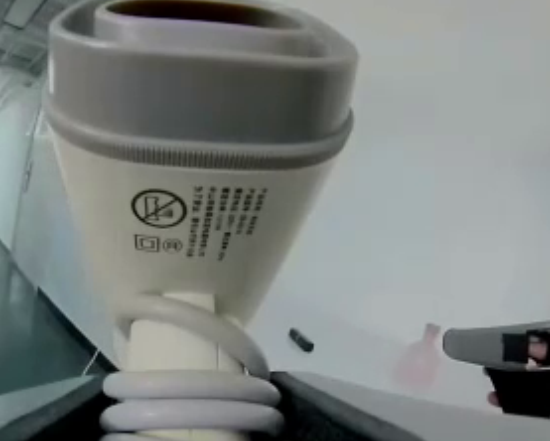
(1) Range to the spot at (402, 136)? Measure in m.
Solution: Approximately 0.82 meters.
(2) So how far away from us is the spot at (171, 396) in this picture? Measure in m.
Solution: Approximately 0.07 meters.
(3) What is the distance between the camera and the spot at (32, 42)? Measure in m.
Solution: Approximately 2.10 meters.
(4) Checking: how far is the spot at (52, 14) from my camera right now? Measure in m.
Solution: Approximately 1.92 meters.
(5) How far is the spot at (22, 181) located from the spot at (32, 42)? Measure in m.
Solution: Approximately 1.49 meters.
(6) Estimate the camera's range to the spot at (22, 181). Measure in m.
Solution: Approximately 2.37 meters.
